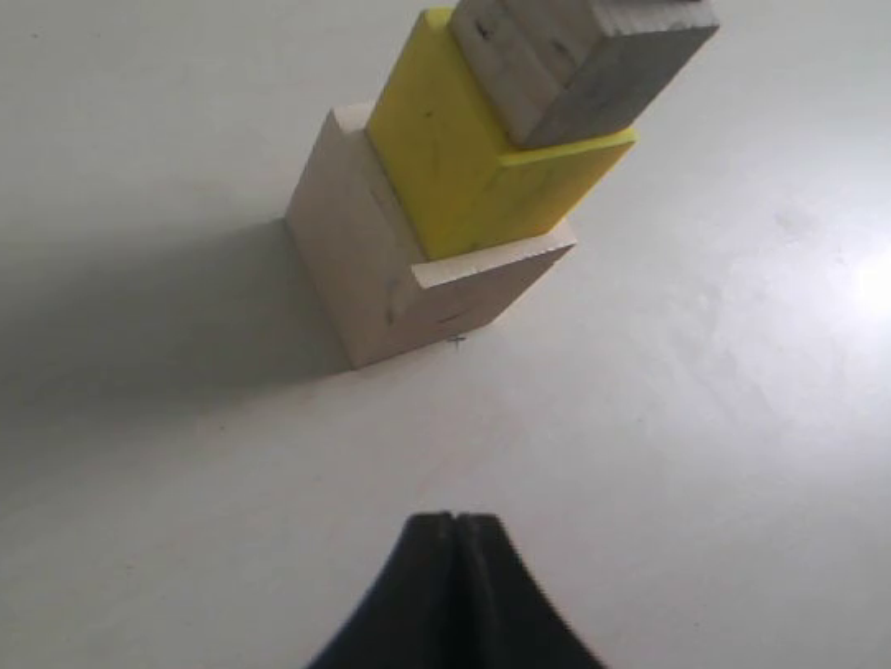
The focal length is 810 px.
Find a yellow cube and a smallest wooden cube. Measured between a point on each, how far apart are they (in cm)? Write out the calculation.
Yellow cube: at (473, 190), depth ≈ 26.5 cm
Smallest wooden cube: at (392, 300), depth ≈ 31.0 cm
Difference across the image ≈ 4.4 cm
Depth difference = 31.0 - 26.5 = 4.5 cm
Distance = √(difference across the image² + depth difference²) = √(4.4² + 4.5²) = 6.3 cm
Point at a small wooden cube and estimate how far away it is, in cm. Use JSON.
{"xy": [572, 70], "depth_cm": 22.5}
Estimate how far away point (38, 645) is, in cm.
27.2
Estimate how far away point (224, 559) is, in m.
0.306
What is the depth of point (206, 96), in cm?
38.0
